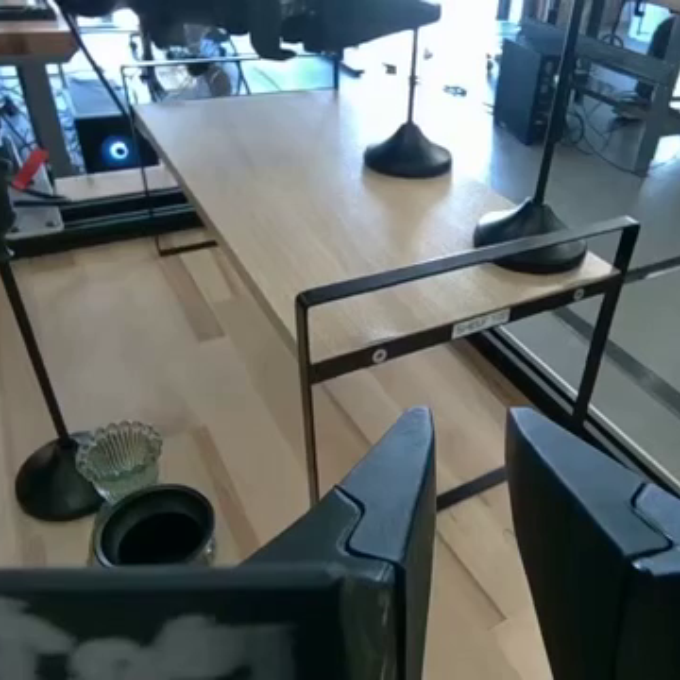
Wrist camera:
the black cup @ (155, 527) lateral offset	left by 92 millimetres
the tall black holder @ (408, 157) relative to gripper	left by 23 millimetres, then up by 19 millimetres, then forward by 378 millimetres
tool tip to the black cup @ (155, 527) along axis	57 millimetres
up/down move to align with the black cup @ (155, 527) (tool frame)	down by 64 millimetres
